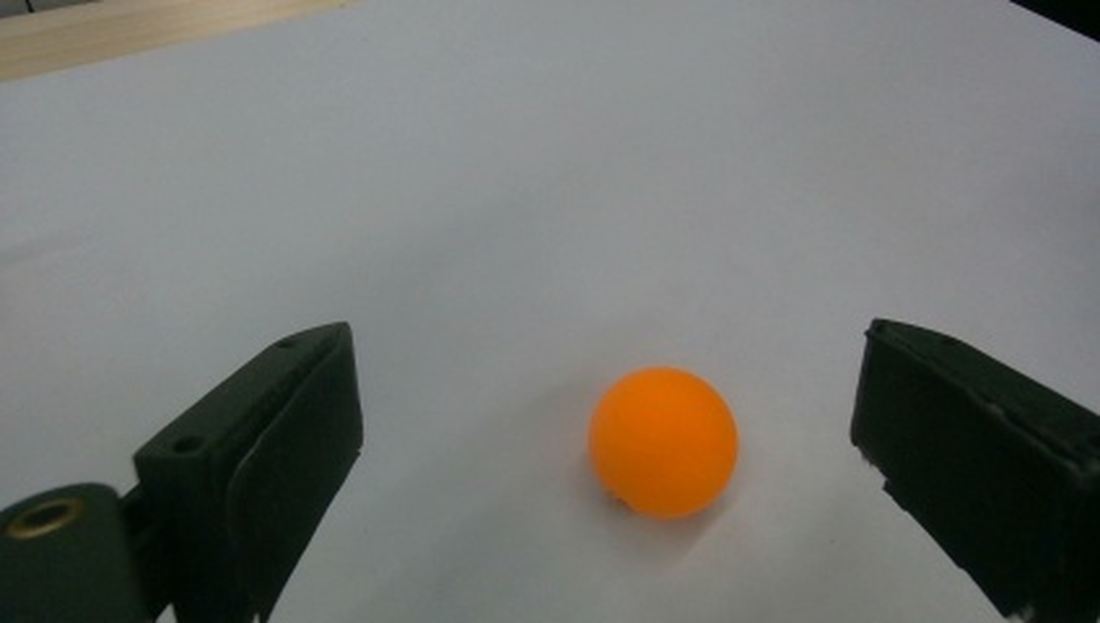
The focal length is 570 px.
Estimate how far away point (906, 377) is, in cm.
7.1
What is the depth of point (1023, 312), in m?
0.224
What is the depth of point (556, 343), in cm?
19.4
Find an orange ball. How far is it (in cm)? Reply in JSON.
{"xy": [662, 429], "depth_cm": 14.0}
